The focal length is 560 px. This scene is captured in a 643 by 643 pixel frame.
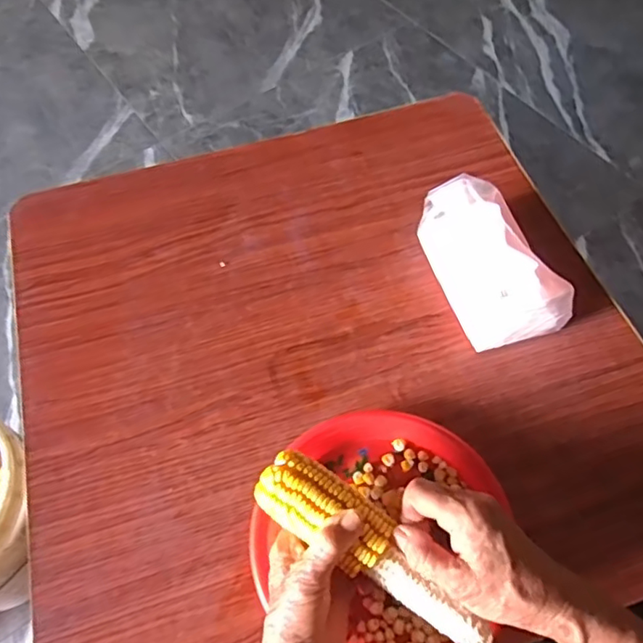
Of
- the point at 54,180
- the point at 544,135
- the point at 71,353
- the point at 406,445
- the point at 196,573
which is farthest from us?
the point at 544,135

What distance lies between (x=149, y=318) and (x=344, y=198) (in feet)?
0.863

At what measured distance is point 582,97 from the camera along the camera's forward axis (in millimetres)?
1614

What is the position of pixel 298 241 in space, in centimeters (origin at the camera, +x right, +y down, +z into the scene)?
(-2.5, -8.9, 62.6)

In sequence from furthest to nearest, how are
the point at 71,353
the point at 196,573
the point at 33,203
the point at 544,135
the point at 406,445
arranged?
1. the point at 544,135
2. the point at 33,203
3. the point at 71,353
4. the point at 406,445
5. the point at 196,573

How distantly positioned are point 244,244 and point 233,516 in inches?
11.51

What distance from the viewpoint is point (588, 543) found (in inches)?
17.86

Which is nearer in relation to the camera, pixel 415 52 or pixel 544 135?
pixel 544 135

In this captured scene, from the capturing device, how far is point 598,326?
57.6cm

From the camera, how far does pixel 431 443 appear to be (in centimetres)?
50.0

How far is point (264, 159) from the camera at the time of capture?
0.692 metres

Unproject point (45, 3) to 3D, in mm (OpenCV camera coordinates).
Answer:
(-872, -1003, 1778)

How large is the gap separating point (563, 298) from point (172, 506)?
0.391 m

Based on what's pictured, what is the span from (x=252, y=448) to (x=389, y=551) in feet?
0.552

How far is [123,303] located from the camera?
23.35 inches

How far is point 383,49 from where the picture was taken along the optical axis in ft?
5.500

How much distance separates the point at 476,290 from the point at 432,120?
296 millimetres

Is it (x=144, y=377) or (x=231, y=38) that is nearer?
(x=144, y=377)

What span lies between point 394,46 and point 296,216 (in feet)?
4.223

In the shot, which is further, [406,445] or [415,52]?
[415,52]

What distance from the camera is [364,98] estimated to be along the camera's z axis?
1529 millimetres

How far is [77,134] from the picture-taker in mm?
1433

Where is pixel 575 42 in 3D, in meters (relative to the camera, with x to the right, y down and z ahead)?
(0.826, -0.908, 1.832)
